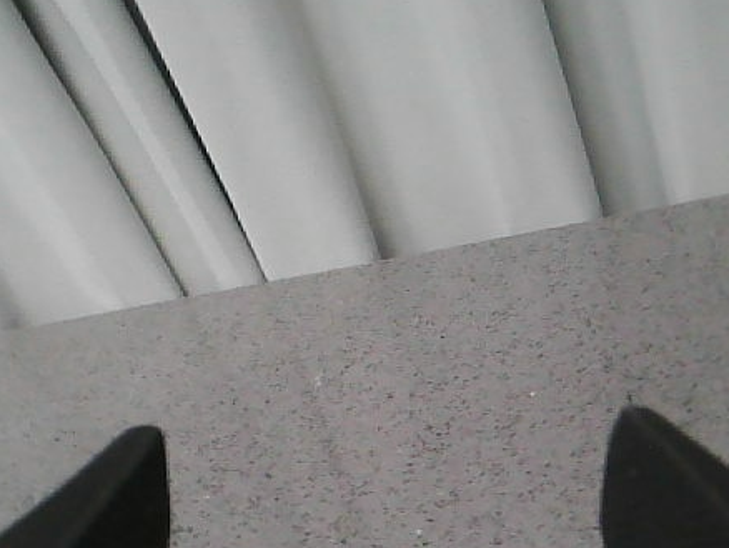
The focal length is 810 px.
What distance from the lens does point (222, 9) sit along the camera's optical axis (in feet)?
1.755

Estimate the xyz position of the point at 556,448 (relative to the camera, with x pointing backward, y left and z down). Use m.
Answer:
(-0.396, -0.093, 0.085)

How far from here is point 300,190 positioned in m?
0.599

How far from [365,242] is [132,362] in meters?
0.193

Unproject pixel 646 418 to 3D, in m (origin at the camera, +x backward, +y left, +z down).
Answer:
(-0.107, -0.037, 0.019)

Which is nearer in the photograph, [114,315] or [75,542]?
[75,542]

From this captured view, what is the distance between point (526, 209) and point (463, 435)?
0.684ft

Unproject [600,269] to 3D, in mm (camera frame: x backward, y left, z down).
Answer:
(-515, -150, -3)

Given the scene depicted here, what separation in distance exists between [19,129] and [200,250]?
15.9cm

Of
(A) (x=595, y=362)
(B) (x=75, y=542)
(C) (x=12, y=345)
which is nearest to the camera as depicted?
(B) (x=75, y=542)

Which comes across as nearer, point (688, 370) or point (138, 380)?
point (688, 370)

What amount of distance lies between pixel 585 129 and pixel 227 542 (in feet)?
1.137

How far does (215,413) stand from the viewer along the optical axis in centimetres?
51.5

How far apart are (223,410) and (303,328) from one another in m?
0.084

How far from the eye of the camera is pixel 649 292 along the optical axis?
0.476 m

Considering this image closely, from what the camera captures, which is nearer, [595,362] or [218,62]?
[595,362]

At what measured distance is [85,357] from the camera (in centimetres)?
63.8

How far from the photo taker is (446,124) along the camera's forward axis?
1.853 feet

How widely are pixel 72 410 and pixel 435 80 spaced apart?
1.108 feet

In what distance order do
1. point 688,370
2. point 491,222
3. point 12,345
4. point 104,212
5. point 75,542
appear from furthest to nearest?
point 12,345, point 104,212, point 491,222, point 688,370, point 75,542

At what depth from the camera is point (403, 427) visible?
1.465 ft

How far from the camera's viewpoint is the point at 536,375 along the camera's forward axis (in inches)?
17.58

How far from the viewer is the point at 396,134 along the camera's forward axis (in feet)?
1.916
